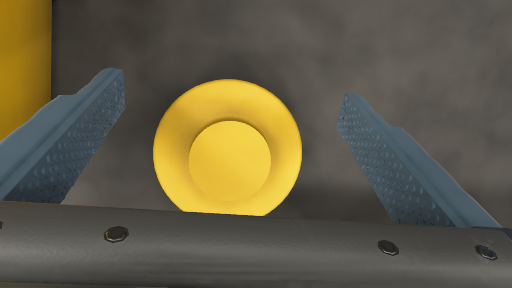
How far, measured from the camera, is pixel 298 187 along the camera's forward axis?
10.85 inches

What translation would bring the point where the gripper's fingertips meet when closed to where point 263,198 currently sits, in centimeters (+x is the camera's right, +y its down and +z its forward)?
(1.7, 6.3, 2.8)

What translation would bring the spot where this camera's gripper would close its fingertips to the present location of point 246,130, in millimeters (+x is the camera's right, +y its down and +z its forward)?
(6, 18, 2)

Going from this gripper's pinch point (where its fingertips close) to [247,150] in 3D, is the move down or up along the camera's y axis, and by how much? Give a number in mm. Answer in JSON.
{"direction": "down", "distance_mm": 30}

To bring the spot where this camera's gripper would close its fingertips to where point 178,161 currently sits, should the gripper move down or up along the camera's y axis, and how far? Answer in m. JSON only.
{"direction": "down", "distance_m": 0.037}

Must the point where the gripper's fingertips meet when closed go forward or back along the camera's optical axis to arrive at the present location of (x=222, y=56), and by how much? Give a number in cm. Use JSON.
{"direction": "forward", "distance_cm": 4.7}

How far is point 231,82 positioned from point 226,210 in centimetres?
8.6

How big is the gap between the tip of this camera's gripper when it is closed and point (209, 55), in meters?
0.064

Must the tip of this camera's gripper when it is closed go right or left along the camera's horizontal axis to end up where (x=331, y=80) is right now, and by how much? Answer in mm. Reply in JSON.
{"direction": "right", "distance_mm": 70}

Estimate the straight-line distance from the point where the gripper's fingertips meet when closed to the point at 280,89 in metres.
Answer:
0.065

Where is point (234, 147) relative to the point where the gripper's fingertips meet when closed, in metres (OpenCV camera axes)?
(-0.001, 0.028, 0.003)

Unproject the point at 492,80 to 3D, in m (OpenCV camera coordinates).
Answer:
(0.191, -0.051, 0.278)

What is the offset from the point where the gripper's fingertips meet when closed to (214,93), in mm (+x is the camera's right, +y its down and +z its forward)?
(-15, -6, 14)

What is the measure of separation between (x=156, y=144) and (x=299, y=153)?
0.311 feet

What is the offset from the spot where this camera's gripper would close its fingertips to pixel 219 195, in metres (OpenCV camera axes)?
(-0.011, 0.058, 0.007)

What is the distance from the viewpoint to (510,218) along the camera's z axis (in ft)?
0.986

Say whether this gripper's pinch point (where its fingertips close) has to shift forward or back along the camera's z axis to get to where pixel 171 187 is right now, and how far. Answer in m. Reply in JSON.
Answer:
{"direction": "forward", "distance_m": 0.022}

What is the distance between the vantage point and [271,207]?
23.8 cm

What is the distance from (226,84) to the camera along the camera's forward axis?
8.71 inches

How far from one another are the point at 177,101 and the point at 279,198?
94 mm
